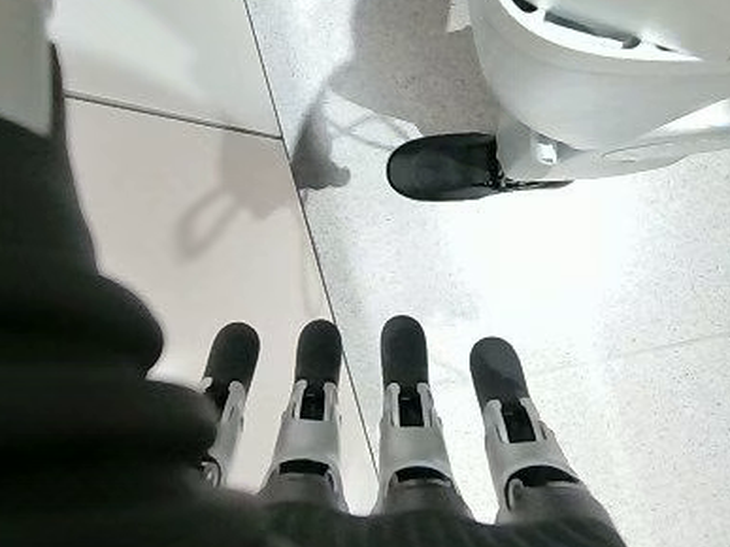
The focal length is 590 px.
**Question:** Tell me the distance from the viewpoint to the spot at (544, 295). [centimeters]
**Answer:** It's roughly 59.7 centimeters from the lens.

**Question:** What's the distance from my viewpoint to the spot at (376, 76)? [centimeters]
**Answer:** About 56.4 centimeters from the camera.

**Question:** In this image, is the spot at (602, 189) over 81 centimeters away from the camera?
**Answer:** No.

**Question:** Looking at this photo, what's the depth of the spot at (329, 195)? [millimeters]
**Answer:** The depth is 582 millimeters.

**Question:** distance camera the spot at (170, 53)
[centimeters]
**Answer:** 31.0 centimeters.

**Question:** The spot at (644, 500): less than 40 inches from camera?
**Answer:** Yes.

